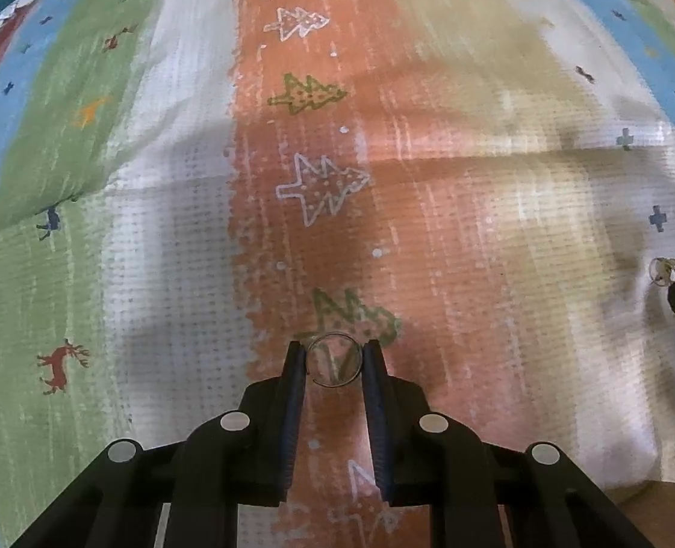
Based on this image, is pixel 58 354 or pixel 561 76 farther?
pixel 561 76

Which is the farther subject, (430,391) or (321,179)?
(321,179)

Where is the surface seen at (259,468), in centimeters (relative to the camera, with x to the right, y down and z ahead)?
(-1.5, 3.9, 6.5)

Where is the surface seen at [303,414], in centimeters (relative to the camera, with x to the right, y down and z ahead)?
(-1.3, 5.3, 13.2)

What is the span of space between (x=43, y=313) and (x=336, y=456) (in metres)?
0.156

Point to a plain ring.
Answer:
[333,361]

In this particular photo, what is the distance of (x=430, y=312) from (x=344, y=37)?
0.562ft

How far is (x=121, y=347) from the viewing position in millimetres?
138

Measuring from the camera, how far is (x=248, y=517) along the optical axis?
117 mm

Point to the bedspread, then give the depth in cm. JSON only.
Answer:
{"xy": [146, 228], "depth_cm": 15.4}

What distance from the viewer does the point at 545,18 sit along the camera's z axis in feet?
0.677

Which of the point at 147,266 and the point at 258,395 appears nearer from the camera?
the point at 258,395

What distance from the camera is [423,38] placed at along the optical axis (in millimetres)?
194

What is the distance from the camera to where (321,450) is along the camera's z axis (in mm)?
127

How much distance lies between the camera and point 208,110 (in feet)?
0.581

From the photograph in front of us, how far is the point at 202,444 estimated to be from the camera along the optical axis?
0.216 ft

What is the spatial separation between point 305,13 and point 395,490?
26.0 centimetres

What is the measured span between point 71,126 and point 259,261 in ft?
0.552

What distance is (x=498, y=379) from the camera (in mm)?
138
